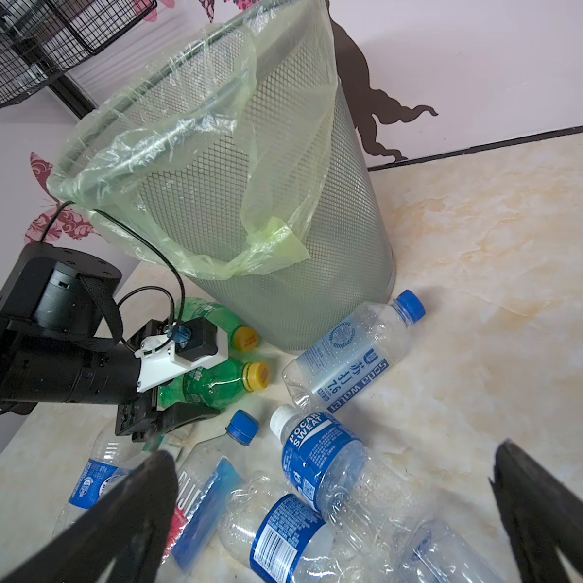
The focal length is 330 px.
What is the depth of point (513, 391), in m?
0.29
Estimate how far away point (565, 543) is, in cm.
6.7
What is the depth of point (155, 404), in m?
0.33
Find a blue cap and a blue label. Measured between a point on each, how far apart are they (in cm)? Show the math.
Blue cap: at (245, 426), depth ≈ 34.8 cm
Blue label: at (290, 525), depth ≈ 25.9 cm
Offset in the image plane ≈ 7.0 cm
Depth offset = 34.8 − 25.9 = 8.9 cm
Total distance = √(offset in the image plane² + depth offset²) = √(7.0² + 8.9²) = 11.3 cm
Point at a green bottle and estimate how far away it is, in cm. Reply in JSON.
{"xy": [216, 385], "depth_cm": 38.0}
